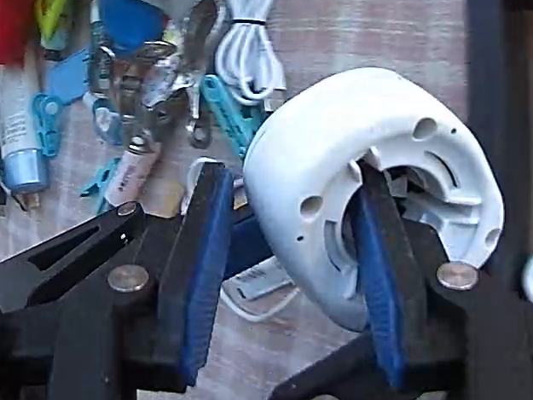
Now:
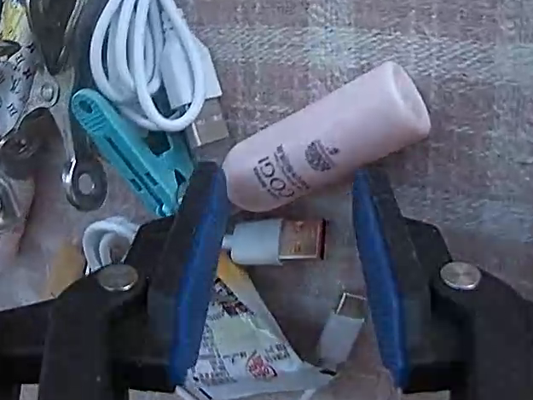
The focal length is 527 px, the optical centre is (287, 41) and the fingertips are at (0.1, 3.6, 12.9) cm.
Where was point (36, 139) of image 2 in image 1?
[171, 113]
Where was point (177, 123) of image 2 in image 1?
[258, 96]
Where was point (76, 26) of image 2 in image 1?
[209, 45]
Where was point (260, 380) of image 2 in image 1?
[278, 274]
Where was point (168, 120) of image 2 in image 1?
[253, 95]
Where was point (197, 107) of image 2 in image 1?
[269, 90]
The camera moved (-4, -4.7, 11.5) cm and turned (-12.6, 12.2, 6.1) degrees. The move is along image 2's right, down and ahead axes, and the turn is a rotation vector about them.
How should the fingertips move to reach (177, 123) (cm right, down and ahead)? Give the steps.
In image 1: (258, 96)
Lens distortion: small
Without the rotation = (258, 96) rotated by (12.6, -12.2, -6.1) degrees = (142, -12)
Parallax in y = -12 - 123 = -135 px
Pixels from centre = -12 - 41 = -53 px
Depth = (focal length · move down - pixels from centre · move ahead) / parallax = (527 · (-4.7) - (-53) · 11.5) / (-135) = (-2476.9 - (-609.5)) / (-135) = -1867.4 / (-135) = 13.8 cm
Right of the camera = (x - centre x) · depth / focal length = (177 - 287) · 13.8 / 527 = -2.9 cm
Down from the camera = (y - centre y) · depth / focal length = (123 - 41) · 13.8 / 527 = 2.1 cm
From the fingertips = (right, down, depth) - fingertips = (-2.9, 2.1, 13.8) - (0.1, 3.6, 12.9) = (-3.0, -1.5, 0.9) cm
Is that point where the fingertips would close? maybe
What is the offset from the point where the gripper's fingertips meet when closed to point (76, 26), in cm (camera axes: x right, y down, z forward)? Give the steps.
In image 1: (209, 45)
Lens distortion: noticeable, but triangulation still works here
Without the rotation = (209, 45) rotated by (12.6, -12.2, -6.1) degrees = (80, -61)
Parallax in y = -61 - 26 = -87 px
Pixels from centre = -61 - 41 = -102 px
Depth = (focal length · move down - pixels from centre · move ahead) / parallax = (527 · (-4.7) - (-102) · 11.5) / (-87) = (-2476.9 - (-1173)) / (-87) = -1303.9 / (-87) = 15.0 cm
Right of the camera ≈ -6.4 cm
Down from the camera ≈ -0.5 cm
From the fingertips = (right, down, depth) - fingertips = (-6.4, -0.5, 15.0) - (0.1, 3.6, 12.9) = (-6.5, -4.1, 2.1) cm
Is that point where the fingertips would close? no
